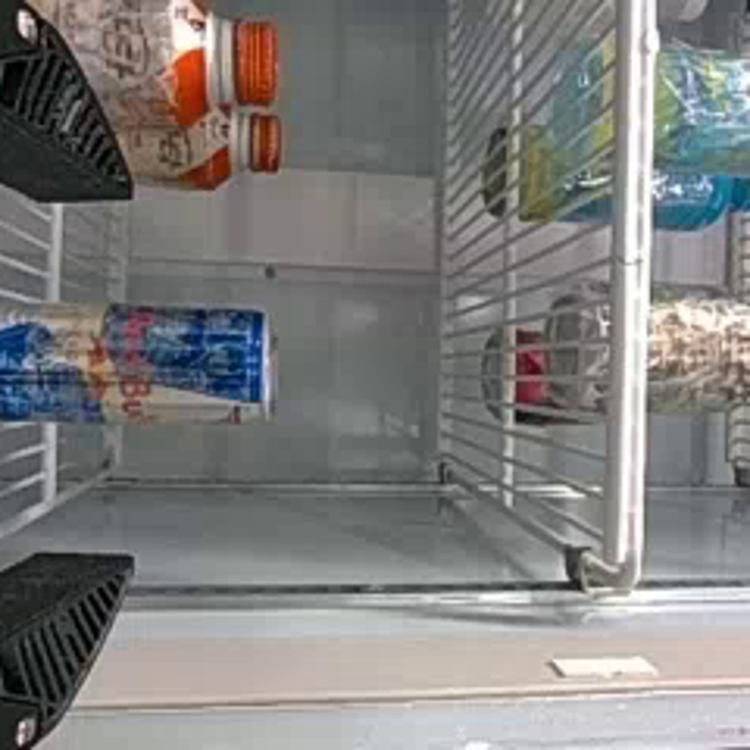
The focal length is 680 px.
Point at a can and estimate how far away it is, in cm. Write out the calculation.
Position in the image: (107, 364)
Edges: (103, 423), (106, 305)
Size in the image = √((106 - 103)² + (423 - 305)²) = 118 px
Actual size ≈ 5.2 cm
Distance = focal length × actual size / size in the image = 680 × 5.2 / 118 = 30.0 cm
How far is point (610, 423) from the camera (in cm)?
27.3
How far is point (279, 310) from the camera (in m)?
0.59
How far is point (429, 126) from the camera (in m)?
0.61
